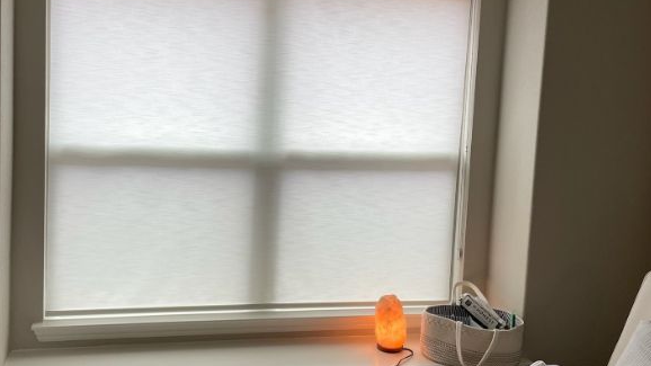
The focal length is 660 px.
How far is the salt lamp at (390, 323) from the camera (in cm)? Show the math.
Endpoints: (390, 294), (390, 353)
Physical size ≈ 20.3 cm
Apparent size = 353 − 294 = 59 px
Depth = focal length × physical size ÷ apparent size = 660 × 20.3 ÷ 59 = 227.1 cm
